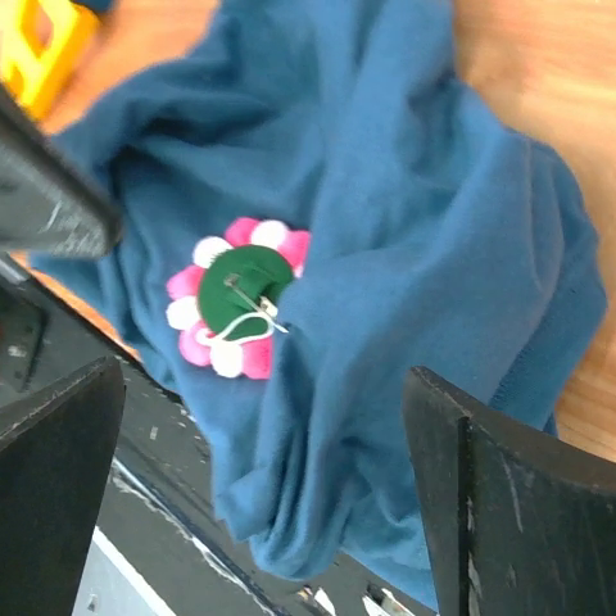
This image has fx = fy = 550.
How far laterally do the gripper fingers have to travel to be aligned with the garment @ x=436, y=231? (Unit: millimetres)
right: 55 millimetres
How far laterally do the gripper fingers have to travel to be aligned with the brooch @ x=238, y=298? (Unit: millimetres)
left: 12 millimetres
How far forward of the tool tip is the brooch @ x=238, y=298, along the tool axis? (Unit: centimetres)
roughly 5.9 centimetres
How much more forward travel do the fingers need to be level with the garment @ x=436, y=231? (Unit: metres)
roughly 0.047 metres
